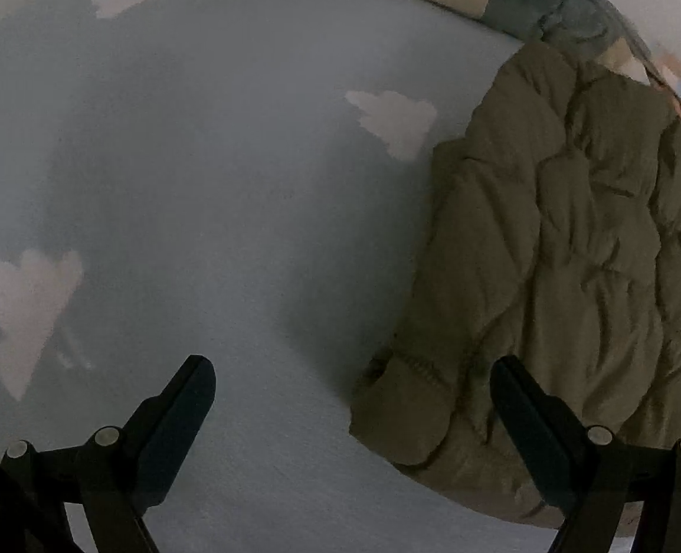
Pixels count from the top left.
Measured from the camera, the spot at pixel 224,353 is 18 cm away.
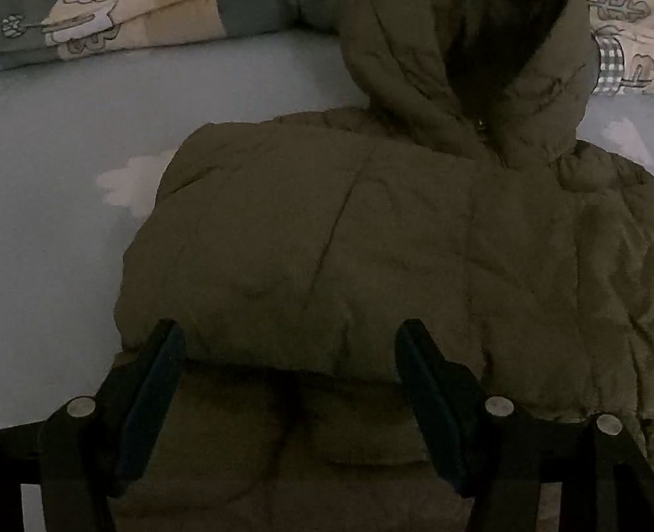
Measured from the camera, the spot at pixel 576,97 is 32 cm away.
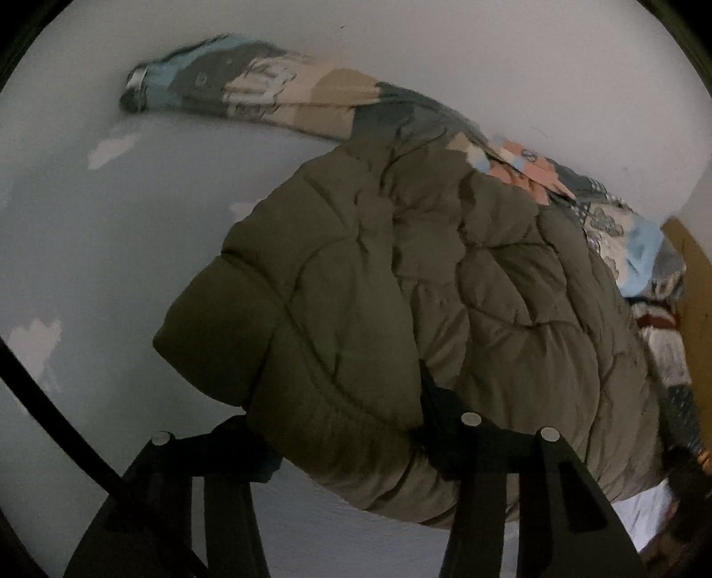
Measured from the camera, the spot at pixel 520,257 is 19 cm away.
